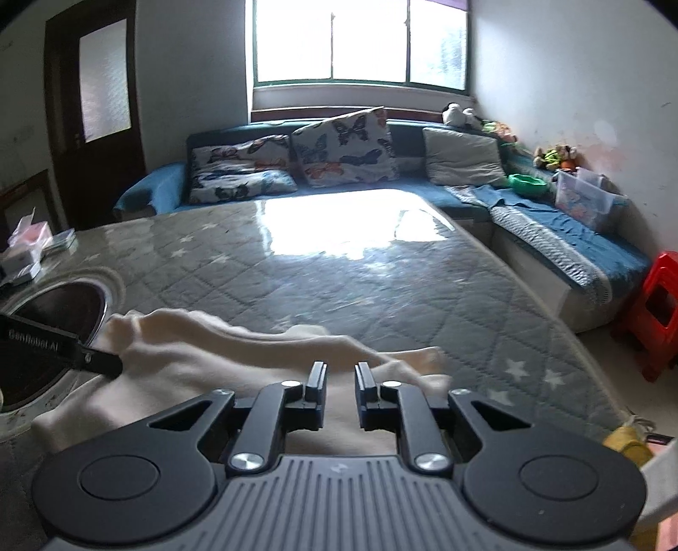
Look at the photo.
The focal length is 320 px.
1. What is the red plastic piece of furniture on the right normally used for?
Sitting on
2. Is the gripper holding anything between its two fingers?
No, there is nothing between the gripper's two fingers.
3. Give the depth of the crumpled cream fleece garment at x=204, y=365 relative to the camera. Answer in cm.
The camera sees the crumpled cream fleece garment at x=204, y=365 at a depth of 19.3 cm.
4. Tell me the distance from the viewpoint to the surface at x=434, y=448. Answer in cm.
The surface at x=434, y=448 lies at roughly 6.0 cm from the camera.
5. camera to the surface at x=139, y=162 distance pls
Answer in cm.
Relative to the camera, the surface at x=139, y=162 sits at a depth of 183.9 cm.
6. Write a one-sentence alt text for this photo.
A black two-fingered gripper faces a crumpled cream cloth on a grey star-patterned table, with a blue sofa and a bright window behind.
